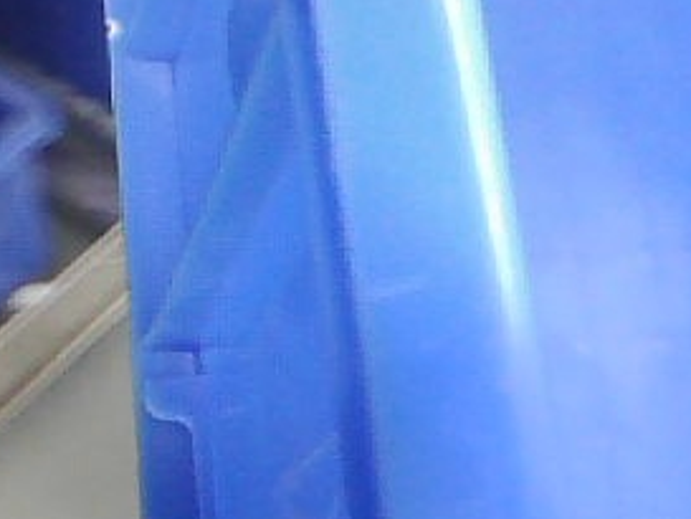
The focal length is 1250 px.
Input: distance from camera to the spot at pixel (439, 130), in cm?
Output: Roughly 10.5 cm from the viewpoint.
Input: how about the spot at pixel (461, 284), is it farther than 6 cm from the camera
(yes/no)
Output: yes
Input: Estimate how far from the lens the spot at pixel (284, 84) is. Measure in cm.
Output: That's 12.5 cm.
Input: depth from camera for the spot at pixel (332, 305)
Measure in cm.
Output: That's 10.6 cm.
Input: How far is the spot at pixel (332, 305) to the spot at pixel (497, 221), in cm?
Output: It comes to 1.6 cm.
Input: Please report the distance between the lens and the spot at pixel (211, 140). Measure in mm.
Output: It's 218 mm away.
